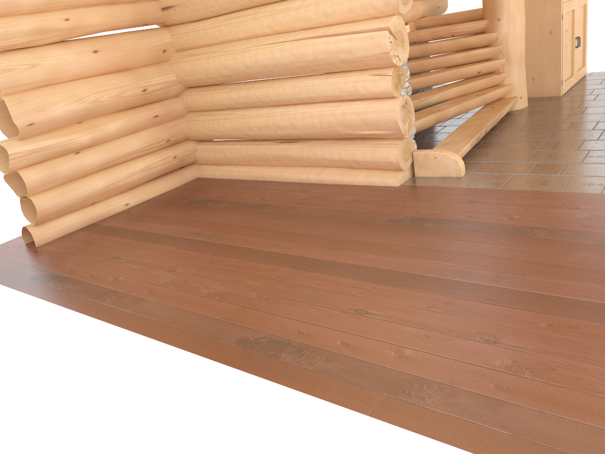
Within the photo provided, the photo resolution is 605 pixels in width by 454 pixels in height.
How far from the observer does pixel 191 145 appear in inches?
279

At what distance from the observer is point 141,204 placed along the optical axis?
6425 millimetres

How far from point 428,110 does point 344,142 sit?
54.9 inches

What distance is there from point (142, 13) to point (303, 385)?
535cm

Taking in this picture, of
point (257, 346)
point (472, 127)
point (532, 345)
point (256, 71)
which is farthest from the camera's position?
point (472, 127)

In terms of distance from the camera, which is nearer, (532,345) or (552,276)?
(532,345)

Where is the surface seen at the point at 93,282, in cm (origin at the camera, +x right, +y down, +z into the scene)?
(-177, 47, 445)

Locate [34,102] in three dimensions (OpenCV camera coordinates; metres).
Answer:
(-2.75, -1.28, 5.38)

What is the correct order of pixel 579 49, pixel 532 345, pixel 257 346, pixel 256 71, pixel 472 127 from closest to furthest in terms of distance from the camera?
pixel 532 345, pixel 257 346, pixel 256 71, pixel 472 127, pixel 579 49

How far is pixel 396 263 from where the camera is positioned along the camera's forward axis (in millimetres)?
3793

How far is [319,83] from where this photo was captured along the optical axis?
5.52 m

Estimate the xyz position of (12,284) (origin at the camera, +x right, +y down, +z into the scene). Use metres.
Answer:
(-2.62, 0.52, 4.73)

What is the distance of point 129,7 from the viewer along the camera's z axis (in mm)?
6204

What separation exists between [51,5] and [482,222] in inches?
190

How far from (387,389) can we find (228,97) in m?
4.65

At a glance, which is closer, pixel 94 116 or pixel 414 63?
pixel 94 116

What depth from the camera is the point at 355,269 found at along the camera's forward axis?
382cm

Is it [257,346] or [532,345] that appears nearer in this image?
[532,345]

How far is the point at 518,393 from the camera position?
239cm

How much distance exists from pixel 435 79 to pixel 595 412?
18.6 feet

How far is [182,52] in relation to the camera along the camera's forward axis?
665 cm

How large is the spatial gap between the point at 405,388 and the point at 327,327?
0.73 meters

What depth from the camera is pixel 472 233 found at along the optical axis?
13.2ft
